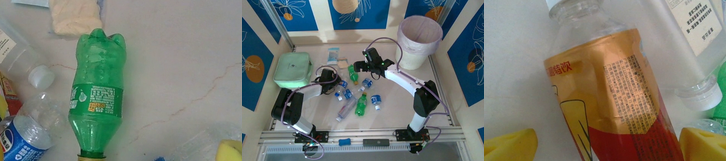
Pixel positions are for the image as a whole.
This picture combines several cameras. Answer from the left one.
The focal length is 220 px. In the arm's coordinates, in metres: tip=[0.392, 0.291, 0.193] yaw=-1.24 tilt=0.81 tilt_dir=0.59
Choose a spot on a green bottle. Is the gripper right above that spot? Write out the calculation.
Green bottle: pixel (97, 94)
Going straight down, the gripper lands at: (147, 144)
Offset right in the image ≈ -0.043 m
Offset up in the image ≈ 0.050 m
Image right, in the arm's axes = (cos(yaw), sin(yaw)) = (cos(-1.24), sin(-1.24)) = (0.325, -0.946)
Image up, in the arm's axes = (-sin(yaw), cos(yaw)) = (0.946, 0.325)
Move = offset right · image right + offset up · image up = -0.043 · (0.325, -0.946) + 0.050 · (0.946, 0.325) = (0.033, 0.057) m
Goal = tip + move = (0.392, 0.291) + (0.033, 0.057) = (0.425, 0.348) m
Length of the move = √(0.033² + 0.057²) = 0.066 m
Lined up (within 0.02 m)? 0.066 ≥ 0.02, so no
